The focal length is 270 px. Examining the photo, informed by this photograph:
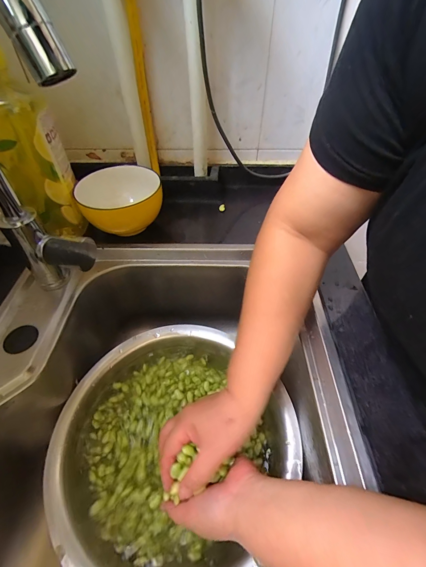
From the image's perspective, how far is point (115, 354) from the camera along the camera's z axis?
414mm

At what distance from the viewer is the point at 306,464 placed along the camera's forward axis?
312mm

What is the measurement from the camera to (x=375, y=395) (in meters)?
0.291

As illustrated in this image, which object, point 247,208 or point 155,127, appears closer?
point 155,127

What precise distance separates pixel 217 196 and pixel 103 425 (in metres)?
0.432

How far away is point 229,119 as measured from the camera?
1.622 feet

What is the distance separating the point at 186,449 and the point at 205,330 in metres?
0.176

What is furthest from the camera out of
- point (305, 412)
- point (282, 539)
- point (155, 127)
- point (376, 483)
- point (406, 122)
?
point (155, 127)

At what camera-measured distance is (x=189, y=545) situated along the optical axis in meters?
0.310

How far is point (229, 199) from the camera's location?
55.5cm

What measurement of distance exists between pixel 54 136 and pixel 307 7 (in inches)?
15.86

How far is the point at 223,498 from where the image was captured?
0.864ft

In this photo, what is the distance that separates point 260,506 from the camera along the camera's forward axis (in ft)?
0.766

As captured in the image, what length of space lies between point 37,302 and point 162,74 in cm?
41.2

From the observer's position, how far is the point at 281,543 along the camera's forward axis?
0.206 meters

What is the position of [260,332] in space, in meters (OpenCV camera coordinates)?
(0.051, 0.052, 0.289)

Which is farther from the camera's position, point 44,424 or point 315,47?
point 315,47

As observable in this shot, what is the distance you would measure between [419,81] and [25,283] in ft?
1.529

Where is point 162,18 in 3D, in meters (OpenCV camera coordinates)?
(-0.076, -0.400, 0.411)

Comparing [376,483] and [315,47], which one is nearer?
[376,483]

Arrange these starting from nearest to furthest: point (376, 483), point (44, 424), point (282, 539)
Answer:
point (282, 539)
point (376, 483)
point (44, 424)

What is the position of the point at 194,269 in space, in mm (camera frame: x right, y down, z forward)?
(-30, -22, 449)

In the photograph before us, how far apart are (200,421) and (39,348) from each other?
217 mm
